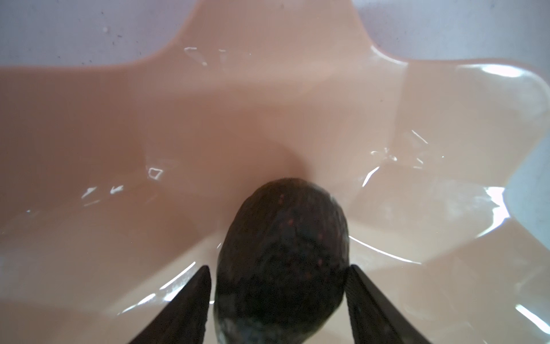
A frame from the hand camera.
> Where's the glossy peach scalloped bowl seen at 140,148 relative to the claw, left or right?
Left
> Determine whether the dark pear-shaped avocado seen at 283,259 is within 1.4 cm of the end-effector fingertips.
No
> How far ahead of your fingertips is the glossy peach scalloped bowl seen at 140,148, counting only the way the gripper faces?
1.1 cm
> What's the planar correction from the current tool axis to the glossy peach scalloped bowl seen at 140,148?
5.3 cm left; 6.0 cm up
